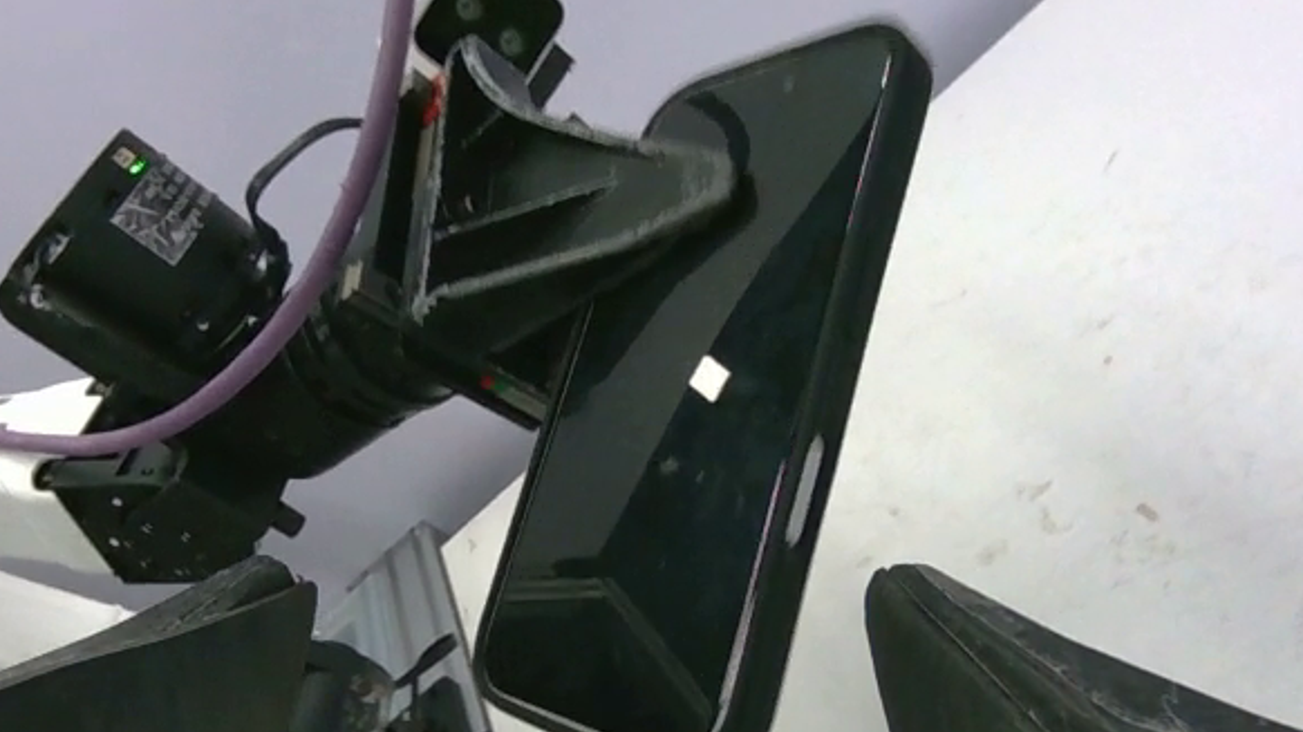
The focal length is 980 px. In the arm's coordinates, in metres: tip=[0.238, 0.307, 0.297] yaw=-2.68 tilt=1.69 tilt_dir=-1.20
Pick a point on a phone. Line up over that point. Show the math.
Phone: at (661, 545)
Going straight down, the gripper lands at: (689, 670)
Error right in the image ≈ -0.001 m
Error up in the image ≈ 0.026 m
Image right, in the arm's axes = (cos(yaw), sin(yaw)) = (cos(-2.68), sin(-2.68)) = (-0.895, -0.445)
Image up, in the arm's axes = (-sin(yaw), cos(yaw)) = (0.445, -0.895)
Move = error right × image right + error up × image up = -0.001 × (-0.895, -0.445) + 0.026 × (0.445, -0.895) = (0.012, -0.023) m
Target = tip + move = (0.238, 0.307) + (0.012, -0.023) = (0.250, 0.284) m
Distance to move = √(0.012² + (-0.023)²) = 0.026 m
Lined up before the move (within 0.02 m)? 0.026 ≥ 0.02, so no
